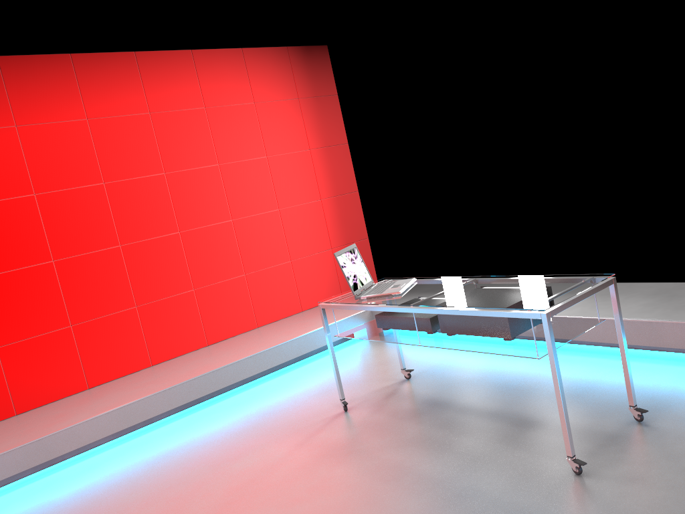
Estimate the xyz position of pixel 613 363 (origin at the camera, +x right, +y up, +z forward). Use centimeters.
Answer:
(157, -61, 343)

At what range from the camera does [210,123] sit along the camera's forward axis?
204 inches

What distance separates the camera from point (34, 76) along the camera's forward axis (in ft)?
14.3

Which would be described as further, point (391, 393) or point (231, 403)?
point (231, 403)

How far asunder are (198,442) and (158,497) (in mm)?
629

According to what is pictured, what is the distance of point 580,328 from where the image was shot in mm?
2650

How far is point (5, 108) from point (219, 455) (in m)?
2.90

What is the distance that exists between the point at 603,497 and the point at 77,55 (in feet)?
14.8

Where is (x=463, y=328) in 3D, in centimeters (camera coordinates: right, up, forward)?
(59, -35, 288)

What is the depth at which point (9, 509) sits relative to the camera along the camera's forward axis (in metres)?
3.25

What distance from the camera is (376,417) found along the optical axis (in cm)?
340

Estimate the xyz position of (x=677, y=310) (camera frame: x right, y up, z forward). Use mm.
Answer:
(1875, -302, 3322)

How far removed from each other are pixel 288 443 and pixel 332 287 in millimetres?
2708

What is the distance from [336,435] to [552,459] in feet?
3.93

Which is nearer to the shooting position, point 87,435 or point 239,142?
point 87,435

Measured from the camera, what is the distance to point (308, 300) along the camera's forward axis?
5725 mm

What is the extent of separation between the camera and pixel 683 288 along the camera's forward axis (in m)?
3.73

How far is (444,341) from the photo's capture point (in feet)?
9.54

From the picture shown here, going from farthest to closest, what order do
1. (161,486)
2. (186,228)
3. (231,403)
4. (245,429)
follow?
(186,228) → (231,403) → (245,429) → (161,486)

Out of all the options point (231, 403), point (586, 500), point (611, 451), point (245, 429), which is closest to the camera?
point (586, 500)

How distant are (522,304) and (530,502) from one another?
0.76 metres

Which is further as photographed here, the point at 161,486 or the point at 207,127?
the point at 207,127

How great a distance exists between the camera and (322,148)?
5.90 m
